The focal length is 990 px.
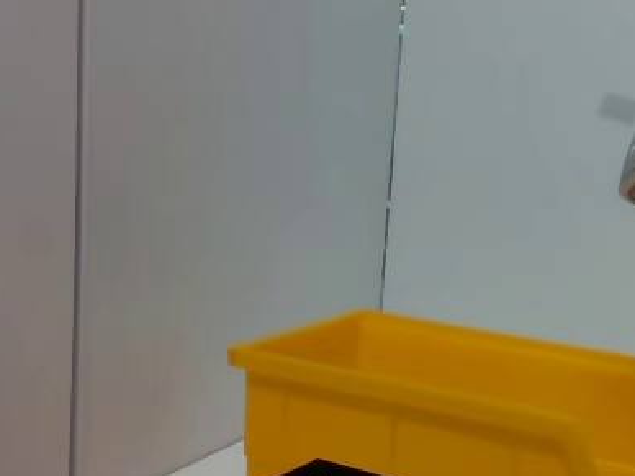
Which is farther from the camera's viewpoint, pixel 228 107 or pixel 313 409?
pixel 228 107

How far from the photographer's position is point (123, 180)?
0.583 m

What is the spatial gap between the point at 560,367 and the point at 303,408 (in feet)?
0.501

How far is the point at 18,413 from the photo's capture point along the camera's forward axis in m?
0.534

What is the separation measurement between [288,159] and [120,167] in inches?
7.33

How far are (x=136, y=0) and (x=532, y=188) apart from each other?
1.335 feet

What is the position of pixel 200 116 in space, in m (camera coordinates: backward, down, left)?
(-0.640, -0.076, 0.074)

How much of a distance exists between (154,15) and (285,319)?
268mm

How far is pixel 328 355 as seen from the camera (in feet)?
1.913

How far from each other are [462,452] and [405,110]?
49.3 cm

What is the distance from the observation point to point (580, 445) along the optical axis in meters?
0.412

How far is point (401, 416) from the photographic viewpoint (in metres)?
0.465

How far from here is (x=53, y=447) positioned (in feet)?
1.837

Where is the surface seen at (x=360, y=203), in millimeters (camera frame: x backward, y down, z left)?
(-856, -30, -37)

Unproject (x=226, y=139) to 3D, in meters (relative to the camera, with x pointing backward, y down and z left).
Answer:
(-0.668, -0.065, 0.060)

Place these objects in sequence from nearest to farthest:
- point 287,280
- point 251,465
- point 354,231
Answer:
point 251,465 < point 287,280 < point 354,231

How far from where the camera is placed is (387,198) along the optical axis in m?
0.904

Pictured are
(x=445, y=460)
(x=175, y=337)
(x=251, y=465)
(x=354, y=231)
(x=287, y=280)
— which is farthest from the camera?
(x=354, y=231)

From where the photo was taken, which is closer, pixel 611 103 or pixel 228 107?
pixel 228 107

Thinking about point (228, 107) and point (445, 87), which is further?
point (445, 87)

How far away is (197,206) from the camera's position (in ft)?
2.124

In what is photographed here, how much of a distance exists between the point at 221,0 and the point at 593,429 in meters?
0.349

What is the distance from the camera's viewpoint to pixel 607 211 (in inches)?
32.53
